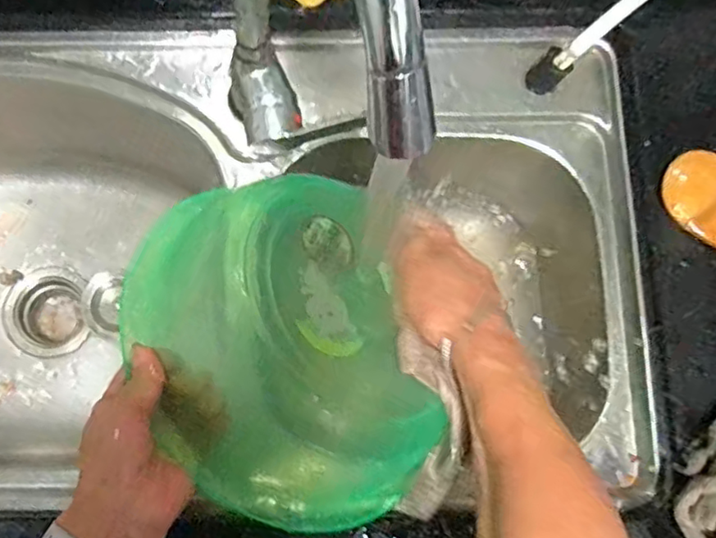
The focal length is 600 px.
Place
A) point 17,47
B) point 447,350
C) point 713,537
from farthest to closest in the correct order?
point 17,47, point 713,537, point 447,350

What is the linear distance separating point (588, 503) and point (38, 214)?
0.66m

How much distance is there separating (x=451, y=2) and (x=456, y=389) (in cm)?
36.1

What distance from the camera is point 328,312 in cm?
40.4

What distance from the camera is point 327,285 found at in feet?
1.35

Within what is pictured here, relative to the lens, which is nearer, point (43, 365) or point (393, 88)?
point (393, 88)

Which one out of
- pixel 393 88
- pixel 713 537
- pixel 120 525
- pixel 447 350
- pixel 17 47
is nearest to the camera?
pixel 393 88

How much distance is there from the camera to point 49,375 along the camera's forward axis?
0.65 meters

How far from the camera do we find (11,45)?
0.56 metres

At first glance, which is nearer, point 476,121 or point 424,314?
point 424,314

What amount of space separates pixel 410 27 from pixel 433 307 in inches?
8.09

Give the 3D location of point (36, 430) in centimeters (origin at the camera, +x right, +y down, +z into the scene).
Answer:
(-38.0, 19.0, 64.4)

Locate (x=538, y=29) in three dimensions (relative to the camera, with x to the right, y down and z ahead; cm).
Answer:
(15.5, -21.2, 61.3)

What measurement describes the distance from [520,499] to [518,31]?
1.458 feet

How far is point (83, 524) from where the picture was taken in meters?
0.32

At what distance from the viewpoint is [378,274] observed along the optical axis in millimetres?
451

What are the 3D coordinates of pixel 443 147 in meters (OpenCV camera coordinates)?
(0.082, -0.121, 0.669)

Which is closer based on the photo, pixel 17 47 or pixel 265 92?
pixel 265 92

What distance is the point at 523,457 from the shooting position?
1.107 feet

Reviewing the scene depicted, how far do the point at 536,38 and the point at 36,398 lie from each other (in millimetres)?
644

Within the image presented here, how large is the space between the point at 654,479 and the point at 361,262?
30.4cm

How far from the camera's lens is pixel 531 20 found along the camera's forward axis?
61.0 cm

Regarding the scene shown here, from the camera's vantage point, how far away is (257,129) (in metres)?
0.50
